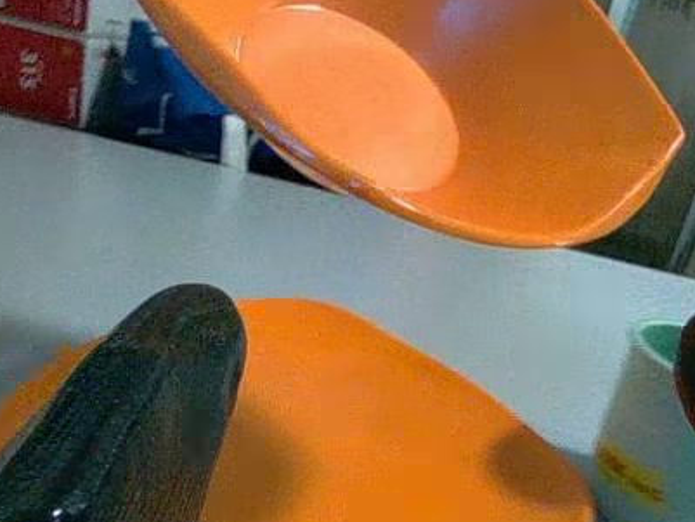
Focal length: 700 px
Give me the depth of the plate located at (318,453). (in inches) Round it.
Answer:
11 inches
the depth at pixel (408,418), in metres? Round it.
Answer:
0.32 metres
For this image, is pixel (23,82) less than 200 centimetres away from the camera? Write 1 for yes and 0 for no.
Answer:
1
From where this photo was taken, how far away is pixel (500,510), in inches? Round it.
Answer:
10 inches
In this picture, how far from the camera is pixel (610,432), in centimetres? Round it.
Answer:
29 centimetres
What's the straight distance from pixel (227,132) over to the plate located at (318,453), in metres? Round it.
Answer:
0.53 metres
